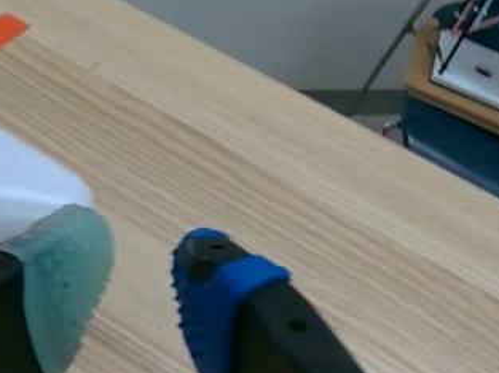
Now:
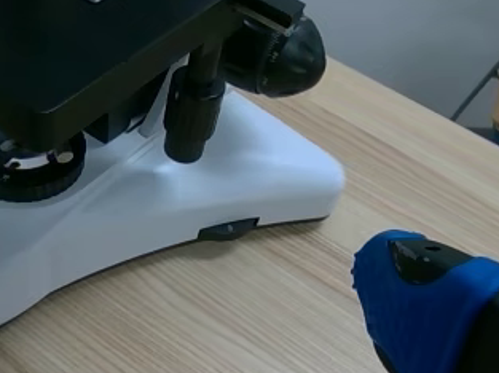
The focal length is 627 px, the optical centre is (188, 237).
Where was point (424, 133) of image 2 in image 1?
[262, 115]
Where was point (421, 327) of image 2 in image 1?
on the gripper
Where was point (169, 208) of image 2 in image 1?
out of view
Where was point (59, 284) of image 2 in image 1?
out of view
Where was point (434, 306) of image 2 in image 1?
on the gripper
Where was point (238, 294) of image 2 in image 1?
out of view
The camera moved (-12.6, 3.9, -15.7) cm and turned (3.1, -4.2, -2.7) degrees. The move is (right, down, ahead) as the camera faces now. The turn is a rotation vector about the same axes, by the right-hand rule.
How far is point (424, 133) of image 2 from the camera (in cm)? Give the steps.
Match in image 1: (262, 115)
Lens distortion: small
Corrected for the turn = (262, 115) rotated by (-3.1, 4.2, 2.7) degrees = (313, 153)
Disparity in x = 313 - 424 = -111 px
Pixels from centre = 313 - 188 = 125 px
Depth = (focal length * move right - pixels from centre * move ahead) / disparity = (627 * (-12.6) - 125 * (-15.7)) / (-111) = (-7900.2 - (-1962.5)) / (-111) = -5937.7 / (-111) = 53.5 cm
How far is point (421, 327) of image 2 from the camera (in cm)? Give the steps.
Match in image 1: it moves with the camera, so can't triangulate
Estimated depth ≈ 10.4 cm
